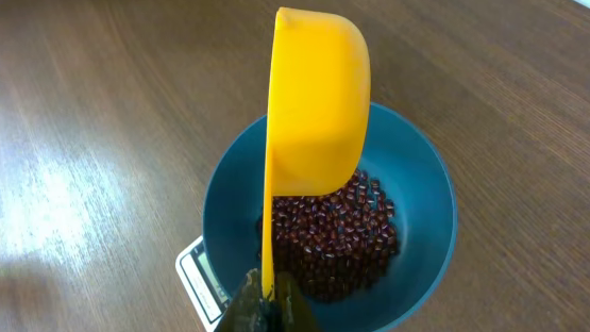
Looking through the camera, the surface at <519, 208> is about 30.5 cm away.
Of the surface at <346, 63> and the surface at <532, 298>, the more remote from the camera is the surface at <532, 298>.
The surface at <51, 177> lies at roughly 42.5 cm from the camera.
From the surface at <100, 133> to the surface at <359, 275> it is 37.1 cm.
